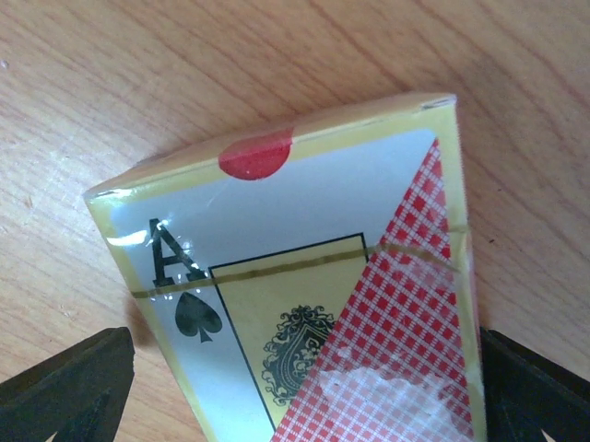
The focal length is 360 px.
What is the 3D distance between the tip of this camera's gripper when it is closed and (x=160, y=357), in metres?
0.042

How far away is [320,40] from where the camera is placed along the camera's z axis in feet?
0.233

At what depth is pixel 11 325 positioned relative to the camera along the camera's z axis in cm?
10.3

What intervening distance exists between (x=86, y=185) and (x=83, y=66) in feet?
0.088

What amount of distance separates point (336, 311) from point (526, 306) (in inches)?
2.20

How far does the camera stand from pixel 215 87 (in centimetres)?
7.6

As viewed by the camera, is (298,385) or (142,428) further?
(142,428)

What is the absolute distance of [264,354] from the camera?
7.3 centimetres

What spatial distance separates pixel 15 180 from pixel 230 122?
0.182 ft

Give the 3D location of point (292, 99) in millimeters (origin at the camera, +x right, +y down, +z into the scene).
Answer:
(-1, -25, 76)

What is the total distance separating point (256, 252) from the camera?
6.5 centimetres

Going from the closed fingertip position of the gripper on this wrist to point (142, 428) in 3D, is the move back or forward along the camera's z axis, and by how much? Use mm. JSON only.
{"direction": "forward", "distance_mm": 21}

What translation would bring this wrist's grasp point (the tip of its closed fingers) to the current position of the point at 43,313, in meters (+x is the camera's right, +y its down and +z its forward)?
(-0.072, -0.007, 0.006)

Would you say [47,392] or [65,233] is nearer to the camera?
[47,392]

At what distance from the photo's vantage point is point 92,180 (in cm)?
8.5

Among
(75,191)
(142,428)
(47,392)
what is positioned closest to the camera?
(47,392)

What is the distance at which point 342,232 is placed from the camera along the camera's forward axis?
62mm

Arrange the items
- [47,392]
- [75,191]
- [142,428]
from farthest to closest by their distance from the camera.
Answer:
[142,428] > [75,191] > [47,392]

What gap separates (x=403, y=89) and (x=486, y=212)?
0.034 metres

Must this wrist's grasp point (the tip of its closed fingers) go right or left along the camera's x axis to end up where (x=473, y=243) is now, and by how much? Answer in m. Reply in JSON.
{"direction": "right", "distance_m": 0.041}

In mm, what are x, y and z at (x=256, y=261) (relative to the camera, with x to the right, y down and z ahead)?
(-7, 8, 66)

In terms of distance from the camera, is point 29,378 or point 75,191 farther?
point 75,191

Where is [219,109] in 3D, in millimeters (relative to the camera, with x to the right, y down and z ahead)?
(-16, -24, 77)

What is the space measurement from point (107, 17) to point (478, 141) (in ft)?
0.264

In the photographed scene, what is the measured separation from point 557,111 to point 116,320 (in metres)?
0.119

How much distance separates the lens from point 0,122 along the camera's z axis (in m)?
0.081

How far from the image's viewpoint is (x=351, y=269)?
6.5 centimetres
